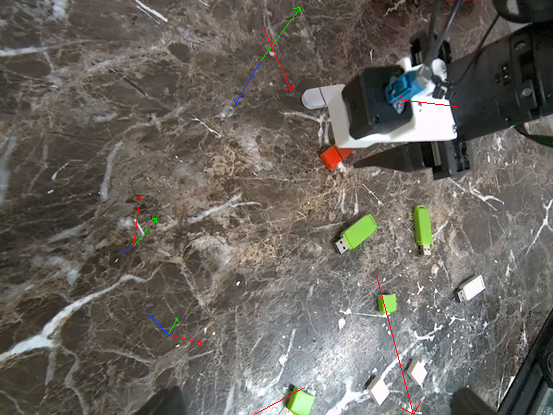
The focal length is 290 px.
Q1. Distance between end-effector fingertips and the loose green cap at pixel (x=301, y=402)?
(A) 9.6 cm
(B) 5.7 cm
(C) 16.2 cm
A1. C

